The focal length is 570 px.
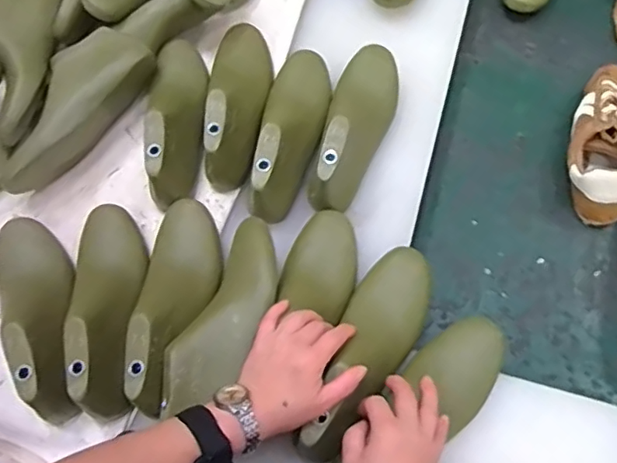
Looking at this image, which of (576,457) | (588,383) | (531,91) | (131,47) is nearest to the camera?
(576,457)

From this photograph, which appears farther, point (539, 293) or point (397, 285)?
point (539, 293)

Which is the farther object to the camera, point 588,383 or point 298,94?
point 298,94

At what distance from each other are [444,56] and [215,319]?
0.490 m

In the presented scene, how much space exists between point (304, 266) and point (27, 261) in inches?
12.71

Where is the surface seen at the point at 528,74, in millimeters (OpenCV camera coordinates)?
(321, -230, 833)

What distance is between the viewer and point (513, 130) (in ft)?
2.631

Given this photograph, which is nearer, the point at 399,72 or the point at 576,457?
the point at 576,457

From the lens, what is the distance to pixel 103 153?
75.9cm

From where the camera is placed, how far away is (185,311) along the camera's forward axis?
0.598m

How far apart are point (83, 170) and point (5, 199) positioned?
102 millimetres

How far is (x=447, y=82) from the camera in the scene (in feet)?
2.582

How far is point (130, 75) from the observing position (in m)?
0.726

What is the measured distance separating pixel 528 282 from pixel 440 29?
38.0cm

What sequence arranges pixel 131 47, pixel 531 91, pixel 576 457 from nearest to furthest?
pixel 576 457, pixel 131 47, pixel 531 91

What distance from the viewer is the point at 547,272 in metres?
0.712

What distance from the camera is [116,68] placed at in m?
0.711

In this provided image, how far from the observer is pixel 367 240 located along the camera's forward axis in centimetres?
68.0

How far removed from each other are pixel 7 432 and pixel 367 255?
44.1 centimetres

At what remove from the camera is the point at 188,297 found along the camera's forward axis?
1.989ft

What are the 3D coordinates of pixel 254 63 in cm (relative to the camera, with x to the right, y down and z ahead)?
(-7.1, -22.1, 75.1)

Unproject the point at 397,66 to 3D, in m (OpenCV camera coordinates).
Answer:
(0.121, -0.224, 0.775)

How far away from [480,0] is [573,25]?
142 mm
